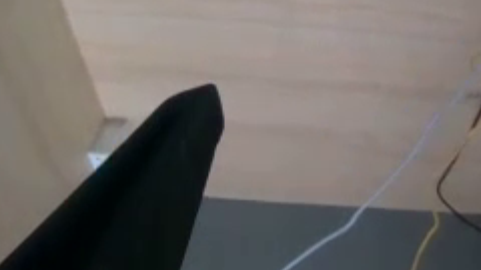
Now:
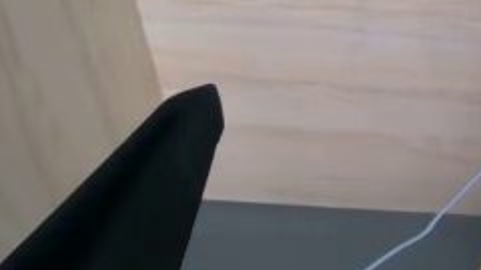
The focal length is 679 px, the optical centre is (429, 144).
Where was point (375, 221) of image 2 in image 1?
[316, 215]
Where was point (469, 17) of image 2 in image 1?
[393, 9]
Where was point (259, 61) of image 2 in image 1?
[187, 53]
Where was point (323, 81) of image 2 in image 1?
[253, 73]
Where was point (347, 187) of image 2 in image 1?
[287, 180]
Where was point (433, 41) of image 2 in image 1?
[359, 33]
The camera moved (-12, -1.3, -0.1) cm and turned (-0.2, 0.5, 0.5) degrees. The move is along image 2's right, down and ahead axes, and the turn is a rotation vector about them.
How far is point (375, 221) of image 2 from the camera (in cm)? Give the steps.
In image 1: (316, 215)
Lens distortion: small
Without the rotation = (316, 215) rotated by (0.2, -0.5, -0.5) degrees = (311, 214)
Parallax in x = 311 - 375 = -64 px
Pixels from centre = 311 - 429 = -118 px
Depth = (focal length * move right - pixels from centre * move ahead) / parallax = (679 * (-12) - (-118) * (-0.1)) / (-64) = (-8148 - 11.8) / (-64) = -8159.8 / (-64) = 127.5 cm
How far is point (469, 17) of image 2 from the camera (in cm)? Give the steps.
In image 1: (393, 9)
Lens distortion: small
Without the rotation = (393, 9) rotated by (0.2, -0.5, -0.5) degrees = (386, 7)
Parallax in x = 386 - 469 = -83 px
Pixels from centre = 386 - 429 = -43 px
Depth = (focal length * move right - pixels from centre * move ahead) / parallax = (679 * (-12) - (-43) * (-0.1)) / (-83) = (-8148 - 4.3) / (-83) = -8152.3 / (-83) = 98.2 cm
